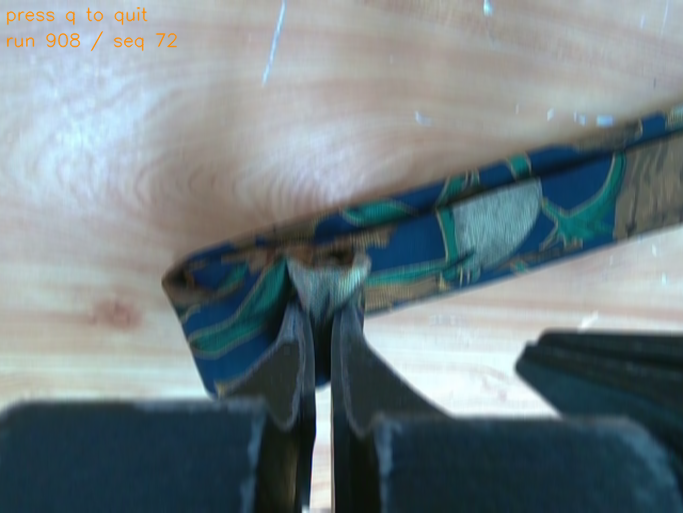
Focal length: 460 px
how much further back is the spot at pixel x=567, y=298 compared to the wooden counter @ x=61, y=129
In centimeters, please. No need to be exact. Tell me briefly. By about 9 cm.
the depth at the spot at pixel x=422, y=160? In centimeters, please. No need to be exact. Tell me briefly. Approximately 17 cm.
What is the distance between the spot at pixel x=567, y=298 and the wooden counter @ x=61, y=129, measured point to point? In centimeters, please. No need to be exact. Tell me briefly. Looks like 22 cm.
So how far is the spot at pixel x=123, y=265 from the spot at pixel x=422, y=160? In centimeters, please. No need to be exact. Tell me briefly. 11 cm or so.
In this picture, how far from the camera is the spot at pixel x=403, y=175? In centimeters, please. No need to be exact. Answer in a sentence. Its depth is about 17 cm.
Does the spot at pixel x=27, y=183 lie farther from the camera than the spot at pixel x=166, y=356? No
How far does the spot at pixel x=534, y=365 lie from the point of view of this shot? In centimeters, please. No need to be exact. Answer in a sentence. I'd estimate 14 cm.
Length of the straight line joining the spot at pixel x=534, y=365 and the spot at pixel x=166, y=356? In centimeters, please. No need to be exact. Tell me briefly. Just about 13 cm.
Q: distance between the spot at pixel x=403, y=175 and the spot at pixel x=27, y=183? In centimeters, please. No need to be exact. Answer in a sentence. I'd say 12 cm.
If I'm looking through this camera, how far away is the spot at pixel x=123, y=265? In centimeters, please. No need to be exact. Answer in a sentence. Its depth is about 15 cm.
